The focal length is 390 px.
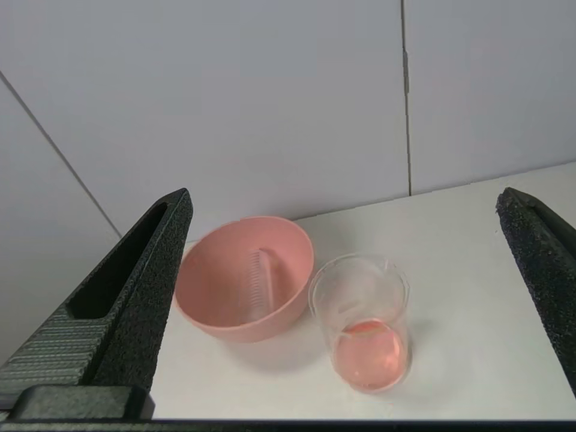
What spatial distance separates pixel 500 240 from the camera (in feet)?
1.433

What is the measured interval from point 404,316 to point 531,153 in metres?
0.294

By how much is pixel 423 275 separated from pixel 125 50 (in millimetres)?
392

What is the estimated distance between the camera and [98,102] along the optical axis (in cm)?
42.2

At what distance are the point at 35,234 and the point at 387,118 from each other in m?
0.479

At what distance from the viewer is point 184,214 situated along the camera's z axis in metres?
0.117

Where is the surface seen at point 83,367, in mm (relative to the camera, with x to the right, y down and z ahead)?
(-34, 25, 66)

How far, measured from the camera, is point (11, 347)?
27.52 inches

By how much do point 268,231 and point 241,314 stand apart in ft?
0.326

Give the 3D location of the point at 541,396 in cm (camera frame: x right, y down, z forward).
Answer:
(21.5, 15.3, 31.3)

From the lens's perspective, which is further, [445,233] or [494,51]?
[445,233]

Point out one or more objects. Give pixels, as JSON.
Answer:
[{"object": "clear tube", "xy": [260, 284]}]

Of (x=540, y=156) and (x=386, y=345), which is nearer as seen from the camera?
(x=386, y=345)

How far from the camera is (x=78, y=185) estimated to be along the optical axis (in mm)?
485

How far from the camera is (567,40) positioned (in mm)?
399

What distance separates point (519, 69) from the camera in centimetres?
41.9

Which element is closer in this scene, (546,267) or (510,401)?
(546,267)

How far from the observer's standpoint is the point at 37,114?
1.399 ft
